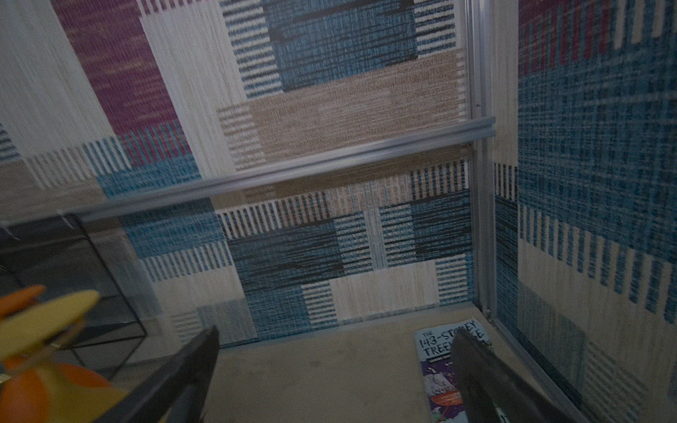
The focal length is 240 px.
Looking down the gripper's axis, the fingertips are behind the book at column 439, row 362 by 19cm.
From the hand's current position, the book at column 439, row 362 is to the right.
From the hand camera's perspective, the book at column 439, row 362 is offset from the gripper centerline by 32cm down.
